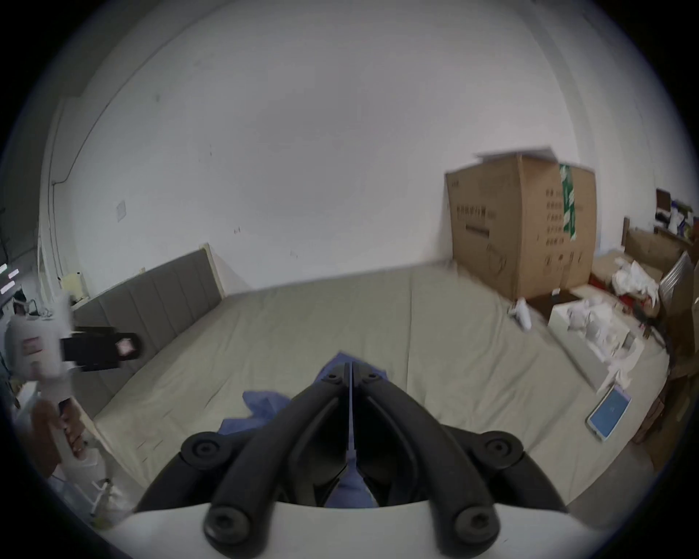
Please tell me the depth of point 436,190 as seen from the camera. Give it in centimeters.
101.8
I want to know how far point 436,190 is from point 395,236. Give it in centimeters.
35.5
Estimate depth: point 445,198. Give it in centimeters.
103.0
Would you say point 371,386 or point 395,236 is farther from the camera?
point 395,236
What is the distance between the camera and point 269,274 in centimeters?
122.1
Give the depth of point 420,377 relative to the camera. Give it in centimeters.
41.1
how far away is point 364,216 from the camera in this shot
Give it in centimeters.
108.8
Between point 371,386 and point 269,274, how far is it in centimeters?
124.9
